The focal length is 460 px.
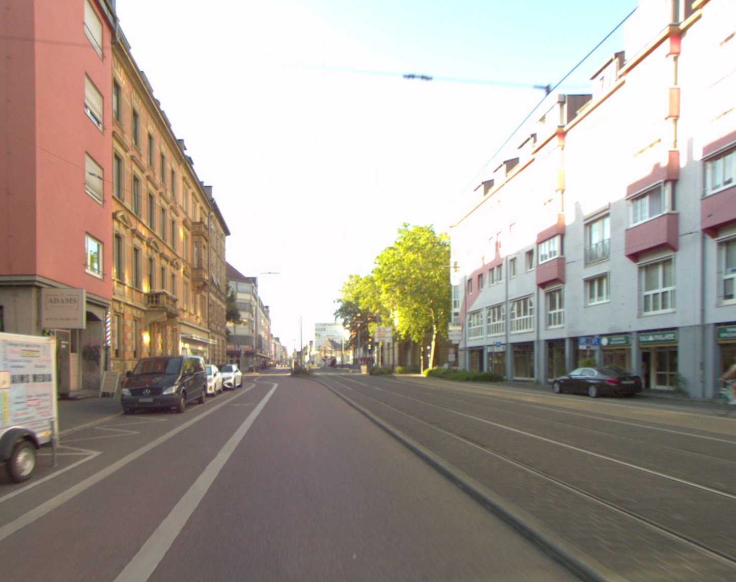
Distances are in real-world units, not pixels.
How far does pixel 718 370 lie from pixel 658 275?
547cm

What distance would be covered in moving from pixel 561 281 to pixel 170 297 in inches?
926

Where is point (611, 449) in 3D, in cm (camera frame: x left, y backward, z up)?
(-505, -1045, -344)

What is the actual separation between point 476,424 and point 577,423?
412cm

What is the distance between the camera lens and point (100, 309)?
17.7 metres

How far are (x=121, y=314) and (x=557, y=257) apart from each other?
85.7ft

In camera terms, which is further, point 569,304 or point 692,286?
point 569,304

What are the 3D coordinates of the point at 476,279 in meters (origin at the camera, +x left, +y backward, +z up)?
(-9.41, -45.70, 0.77)

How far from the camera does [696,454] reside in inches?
406

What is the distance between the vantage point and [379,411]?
58.2ft

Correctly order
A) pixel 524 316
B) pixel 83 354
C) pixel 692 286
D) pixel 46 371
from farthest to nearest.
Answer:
1. pixel 524 316
2. pixel 692 286
3. pixel 83 354
4. pixel 46 371

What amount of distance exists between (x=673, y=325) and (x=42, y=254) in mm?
25309

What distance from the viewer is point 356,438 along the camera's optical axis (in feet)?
37.3

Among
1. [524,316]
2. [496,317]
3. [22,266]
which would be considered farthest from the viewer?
[496,317]

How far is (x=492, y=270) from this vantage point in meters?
42.4

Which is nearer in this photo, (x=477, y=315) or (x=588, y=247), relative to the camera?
(x=588, y=247)

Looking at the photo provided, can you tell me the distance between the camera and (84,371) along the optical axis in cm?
1742

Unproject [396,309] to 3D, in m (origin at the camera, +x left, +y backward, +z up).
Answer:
(-2.99, -60.68, -2.66)

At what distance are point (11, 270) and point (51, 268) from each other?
119 centimetres

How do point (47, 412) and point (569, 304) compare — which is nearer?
point (47, 412)

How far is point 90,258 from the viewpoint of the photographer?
1857 cm

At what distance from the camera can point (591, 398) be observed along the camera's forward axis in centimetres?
2343

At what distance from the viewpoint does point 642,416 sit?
20.4 meters
